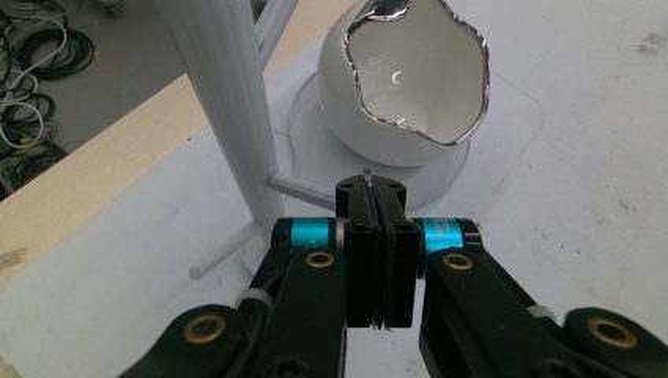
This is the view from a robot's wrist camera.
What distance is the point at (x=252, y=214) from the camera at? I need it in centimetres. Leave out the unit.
18.4
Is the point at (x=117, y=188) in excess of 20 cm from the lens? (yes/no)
yes
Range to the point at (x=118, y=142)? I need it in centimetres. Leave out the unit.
32.0
